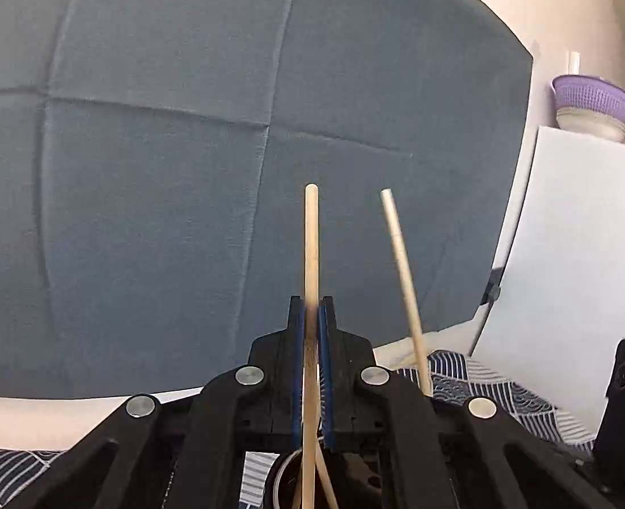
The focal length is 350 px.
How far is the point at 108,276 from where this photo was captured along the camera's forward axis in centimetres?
27.6

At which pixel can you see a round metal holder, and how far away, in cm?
(282,493), 13.9 cm

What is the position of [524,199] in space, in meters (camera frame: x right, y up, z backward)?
(0.503, 0.118, -0.710)

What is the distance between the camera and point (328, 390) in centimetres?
7.8

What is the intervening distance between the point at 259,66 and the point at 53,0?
0.659 feet

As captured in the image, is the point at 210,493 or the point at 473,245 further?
the point at 473,245

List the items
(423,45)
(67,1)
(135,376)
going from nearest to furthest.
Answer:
(67,1) → (135,376) → (423,45)

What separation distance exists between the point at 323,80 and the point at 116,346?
344 millimetres

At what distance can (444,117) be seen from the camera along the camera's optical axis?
45.0 centimetres

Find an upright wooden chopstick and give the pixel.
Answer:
(310, 249)

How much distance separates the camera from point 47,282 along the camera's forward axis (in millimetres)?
243

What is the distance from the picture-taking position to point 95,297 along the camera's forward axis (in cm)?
27.5

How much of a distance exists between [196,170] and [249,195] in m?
0.059

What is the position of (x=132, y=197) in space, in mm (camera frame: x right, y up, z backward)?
(-152, 45, -265)

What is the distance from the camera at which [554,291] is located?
655mm

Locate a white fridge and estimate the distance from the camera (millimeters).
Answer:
(592,249), 579 millimeters

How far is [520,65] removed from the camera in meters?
0.539

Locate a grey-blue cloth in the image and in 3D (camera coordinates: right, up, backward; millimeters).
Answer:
(139, 136), at (-142, 94, -249)

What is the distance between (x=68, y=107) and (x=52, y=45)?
56 millimetres

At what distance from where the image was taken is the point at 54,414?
0.268 meters

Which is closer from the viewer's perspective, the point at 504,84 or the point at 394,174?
the point at 394,174
